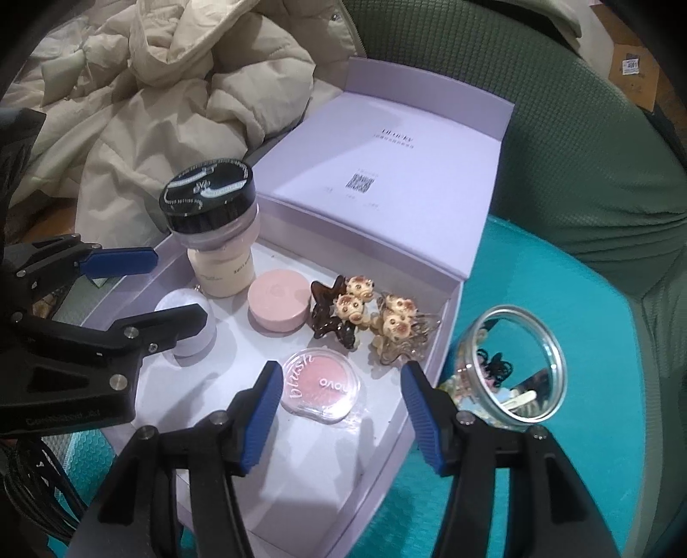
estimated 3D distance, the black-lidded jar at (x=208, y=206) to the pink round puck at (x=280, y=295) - 8.7 cm
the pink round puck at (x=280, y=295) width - 4.7 cm
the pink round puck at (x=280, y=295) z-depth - 19.5 cm
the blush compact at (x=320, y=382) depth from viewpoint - 17.2 cm
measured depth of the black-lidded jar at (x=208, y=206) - 13.1 cm
